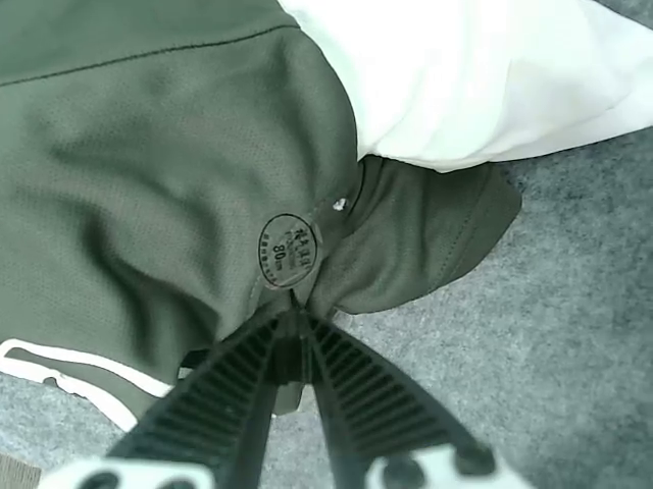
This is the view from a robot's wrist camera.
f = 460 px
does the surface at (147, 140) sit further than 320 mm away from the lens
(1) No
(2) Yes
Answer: 1
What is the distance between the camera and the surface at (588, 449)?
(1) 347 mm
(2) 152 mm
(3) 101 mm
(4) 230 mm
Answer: 4
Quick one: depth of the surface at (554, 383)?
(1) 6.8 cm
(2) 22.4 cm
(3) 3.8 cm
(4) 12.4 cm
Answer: 2
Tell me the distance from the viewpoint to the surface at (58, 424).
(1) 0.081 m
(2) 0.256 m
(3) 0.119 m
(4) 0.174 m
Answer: 2
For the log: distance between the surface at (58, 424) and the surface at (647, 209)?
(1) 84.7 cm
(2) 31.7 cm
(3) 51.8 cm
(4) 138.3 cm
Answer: 2
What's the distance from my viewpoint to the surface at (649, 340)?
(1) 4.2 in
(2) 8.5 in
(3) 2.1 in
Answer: 2
